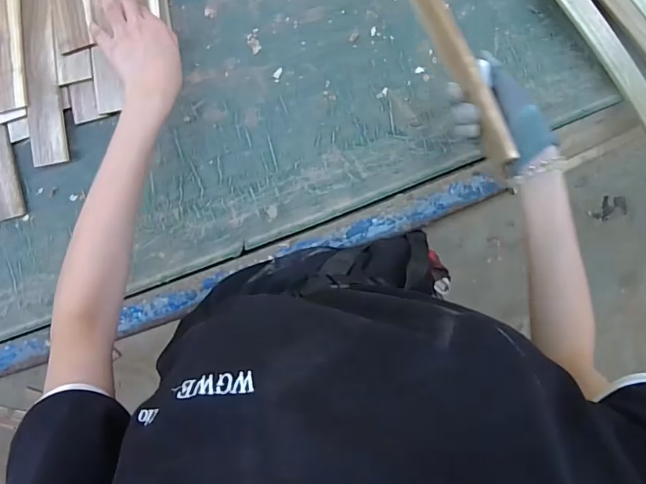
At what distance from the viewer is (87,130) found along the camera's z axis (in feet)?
1.637

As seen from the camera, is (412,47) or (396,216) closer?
(412,47)

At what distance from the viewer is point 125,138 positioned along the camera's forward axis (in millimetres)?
373

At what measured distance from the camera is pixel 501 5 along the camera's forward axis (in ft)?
1.686

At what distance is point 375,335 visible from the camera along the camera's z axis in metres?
0.239

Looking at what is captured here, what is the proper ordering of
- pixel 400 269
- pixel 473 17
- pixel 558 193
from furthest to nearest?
pixel 473 17
pixel 400 269
pixel 558 193

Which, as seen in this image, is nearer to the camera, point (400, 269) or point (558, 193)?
point (558, 193)

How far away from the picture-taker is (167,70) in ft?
1.303

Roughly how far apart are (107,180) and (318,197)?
8.75 inches

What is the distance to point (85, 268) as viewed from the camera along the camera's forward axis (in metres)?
0.338

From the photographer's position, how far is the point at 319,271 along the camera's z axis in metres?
0.437

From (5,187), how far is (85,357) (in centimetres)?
32.0

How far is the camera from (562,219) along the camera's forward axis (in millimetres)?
391

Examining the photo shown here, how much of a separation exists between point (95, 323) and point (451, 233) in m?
1.222

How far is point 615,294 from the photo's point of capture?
5.012 ft

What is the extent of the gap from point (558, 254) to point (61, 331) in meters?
0.413

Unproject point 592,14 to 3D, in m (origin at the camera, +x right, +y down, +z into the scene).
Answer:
(0.342, -0.275, 0.484)

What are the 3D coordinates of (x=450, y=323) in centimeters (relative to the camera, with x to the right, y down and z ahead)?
(6.5, 4.2, 23.6)

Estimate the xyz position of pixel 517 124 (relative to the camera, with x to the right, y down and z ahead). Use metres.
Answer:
(0.178, -0.104, 0.405)

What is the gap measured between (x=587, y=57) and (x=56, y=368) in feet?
2.166

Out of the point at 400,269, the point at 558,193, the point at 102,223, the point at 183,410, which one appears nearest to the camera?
the point at 183,410

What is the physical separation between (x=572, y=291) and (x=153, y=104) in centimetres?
39.8

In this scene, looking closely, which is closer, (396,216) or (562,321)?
(562,321)
